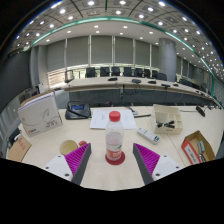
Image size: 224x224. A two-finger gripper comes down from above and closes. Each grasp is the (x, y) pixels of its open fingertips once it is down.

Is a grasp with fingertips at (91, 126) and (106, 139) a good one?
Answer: No

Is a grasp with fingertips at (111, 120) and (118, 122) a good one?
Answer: No

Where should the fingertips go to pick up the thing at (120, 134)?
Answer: [[107, 116], [123, 127]]

